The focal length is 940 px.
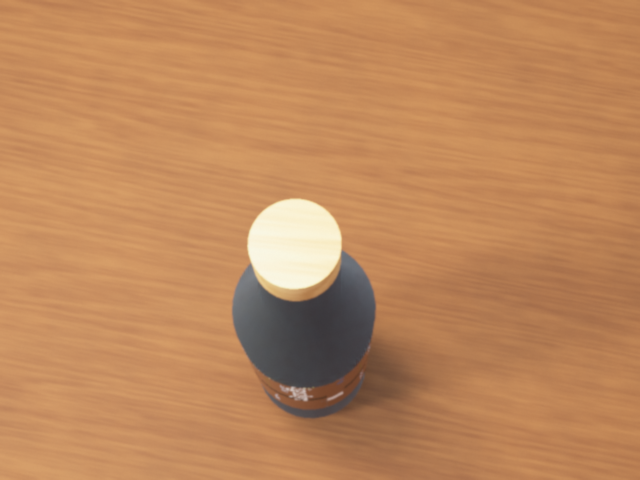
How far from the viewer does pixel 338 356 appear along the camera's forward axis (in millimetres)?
375

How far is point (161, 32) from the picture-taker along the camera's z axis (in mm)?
586

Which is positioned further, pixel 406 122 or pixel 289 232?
pixel 406 122

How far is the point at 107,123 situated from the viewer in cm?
56.9

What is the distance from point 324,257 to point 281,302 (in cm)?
3.1

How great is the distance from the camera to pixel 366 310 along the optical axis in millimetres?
380

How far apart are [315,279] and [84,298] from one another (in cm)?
27.3

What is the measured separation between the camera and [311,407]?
18.45 inches

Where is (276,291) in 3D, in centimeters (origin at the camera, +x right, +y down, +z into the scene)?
(-1.4, 1.7, 30.8)

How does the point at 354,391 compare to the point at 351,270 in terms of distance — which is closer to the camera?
the point at 351,270

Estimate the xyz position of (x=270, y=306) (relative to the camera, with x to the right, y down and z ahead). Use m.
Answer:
(-0.018, 0.024, 0.339)

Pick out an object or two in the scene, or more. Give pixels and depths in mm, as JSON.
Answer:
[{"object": "bottle", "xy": [304, 311], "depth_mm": 331}]

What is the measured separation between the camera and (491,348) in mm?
525

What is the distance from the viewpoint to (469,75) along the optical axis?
574 mm

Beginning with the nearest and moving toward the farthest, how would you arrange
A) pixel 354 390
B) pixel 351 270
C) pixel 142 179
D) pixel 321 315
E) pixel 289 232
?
1. pixel 289 232
2. pixel 321 315
3. pixel 351 270
4. pixel 354 390
5. pixel 142 179

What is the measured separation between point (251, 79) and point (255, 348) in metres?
0.244

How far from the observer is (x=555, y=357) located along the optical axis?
1.715ft

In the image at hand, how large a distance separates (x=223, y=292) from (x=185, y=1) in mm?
191
